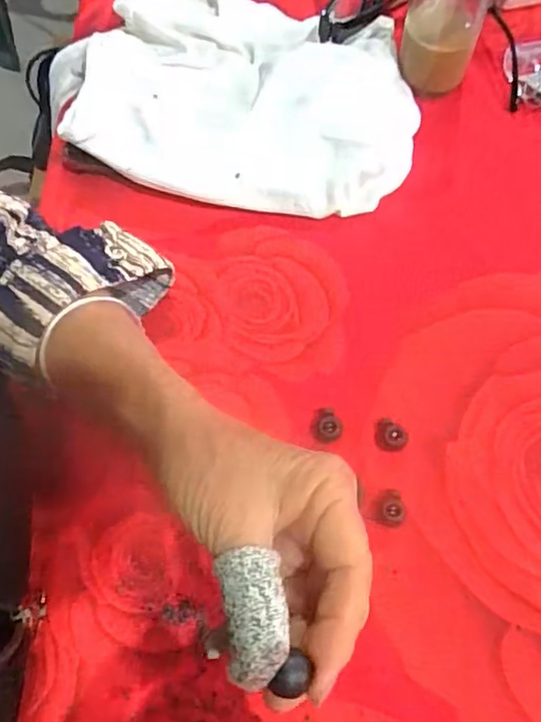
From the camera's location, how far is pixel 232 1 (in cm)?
43.7

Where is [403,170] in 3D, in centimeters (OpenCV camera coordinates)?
(9.0, -12.4, 38.5)

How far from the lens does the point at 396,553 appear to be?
0.296m

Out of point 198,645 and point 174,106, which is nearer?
point 198,645

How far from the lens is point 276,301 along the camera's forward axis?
0.362 metres

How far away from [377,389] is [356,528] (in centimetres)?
13.7

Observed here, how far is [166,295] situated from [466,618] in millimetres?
253

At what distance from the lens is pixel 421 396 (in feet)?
1.089

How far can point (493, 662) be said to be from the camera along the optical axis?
0.270m

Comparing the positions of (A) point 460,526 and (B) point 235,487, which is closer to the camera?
(B) point 235,487

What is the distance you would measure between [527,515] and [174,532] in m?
0.193

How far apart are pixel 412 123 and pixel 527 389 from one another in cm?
19.6

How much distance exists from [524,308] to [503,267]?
0.031 metres

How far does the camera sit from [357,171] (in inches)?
14.61

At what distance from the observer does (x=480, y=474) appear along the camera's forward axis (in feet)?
1.025

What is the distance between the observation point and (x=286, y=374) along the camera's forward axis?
34.4 cm

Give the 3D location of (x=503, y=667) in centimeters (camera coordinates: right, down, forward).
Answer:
(11.7, 15.4, 26.8)

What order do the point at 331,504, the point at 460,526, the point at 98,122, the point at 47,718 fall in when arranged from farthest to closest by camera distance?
the point at 98,122
the point at 460,526
the point at 47,718
the point at 331,504

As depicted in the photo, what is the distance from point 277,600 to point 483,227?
28.5 cm

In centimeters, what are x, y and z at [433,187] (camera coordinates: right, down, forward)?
(11.1, -11.4, 38.8)

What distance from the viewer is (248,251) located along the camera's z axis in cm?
37.5

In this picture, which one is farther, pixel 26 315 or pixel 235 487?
pixel 26 315

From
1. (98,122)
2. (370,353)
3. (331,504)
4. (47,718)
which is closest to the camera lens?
(331,504)
